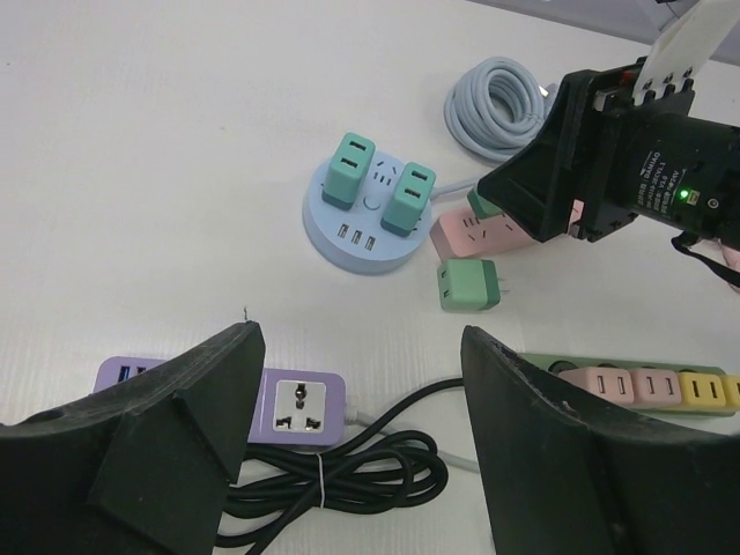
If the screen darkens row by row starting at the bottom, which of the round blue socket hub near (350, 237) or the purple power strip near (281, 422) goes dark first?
the purple power strip
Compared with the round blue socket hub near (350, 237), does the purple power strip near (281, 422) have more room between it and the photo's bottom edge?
no
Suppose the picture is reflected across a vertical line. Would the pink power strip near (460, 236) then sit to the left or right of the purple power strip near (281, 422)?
left
